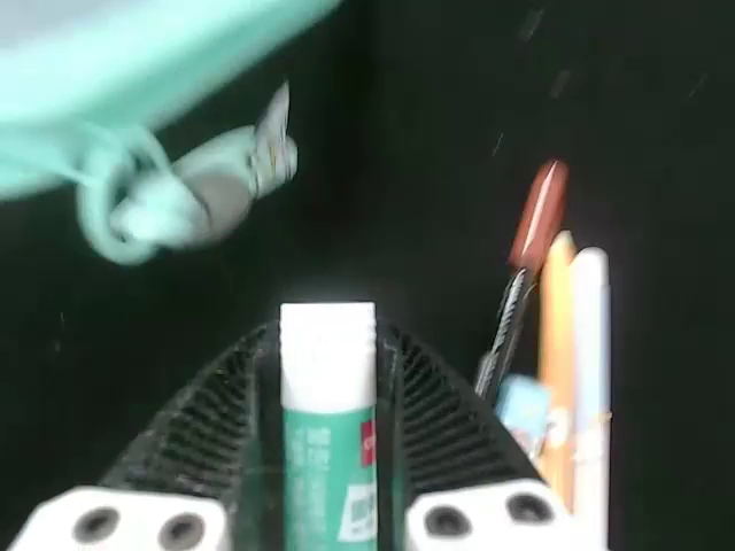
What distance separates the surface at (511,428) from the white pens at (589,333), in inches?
2.0 in
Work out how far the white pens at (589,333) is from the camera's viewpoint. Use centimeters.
21.1 cm
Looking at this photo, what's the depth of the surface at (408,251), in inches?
8.4 in
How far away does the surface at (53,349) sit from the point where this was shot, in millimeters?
194 mm
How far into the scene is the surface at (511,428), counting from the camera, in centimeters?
19.4 cm
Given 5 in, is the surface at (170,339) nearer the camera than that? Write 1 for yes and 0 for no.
0
